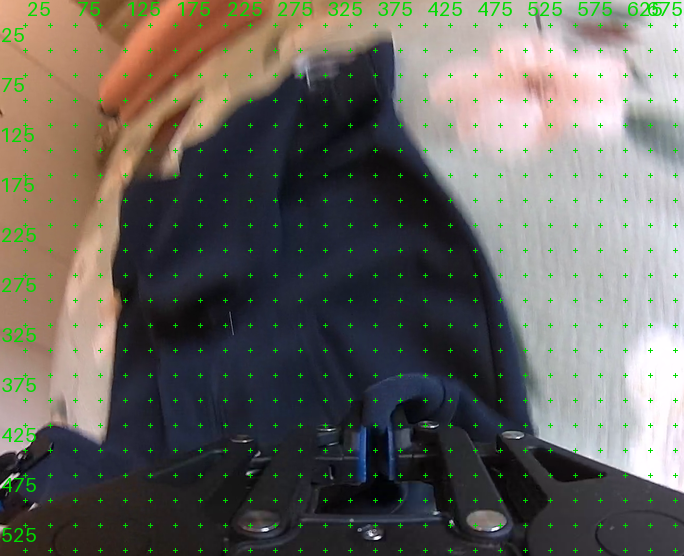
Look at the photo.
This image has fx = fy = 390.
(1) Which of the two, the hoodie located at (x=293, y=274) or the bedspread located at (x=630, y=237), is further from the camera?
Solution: hoodie
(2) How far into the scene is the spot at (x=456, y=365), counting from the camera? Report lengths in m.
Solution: 0.238
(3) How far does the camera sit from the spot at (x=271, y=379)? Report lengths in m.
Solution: 0.310
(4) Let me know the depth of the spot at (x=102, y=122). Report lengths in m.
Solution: 1.724
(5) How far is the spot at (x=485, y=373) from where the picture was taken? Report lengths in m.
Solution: 0.225
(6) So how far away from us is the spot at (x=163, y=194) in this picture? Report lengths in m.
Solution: 0.546
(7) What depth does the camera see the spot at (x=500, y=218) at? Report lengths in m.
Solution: 0.278
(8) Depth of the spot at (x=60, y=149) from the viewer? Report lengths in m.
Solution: 1.463
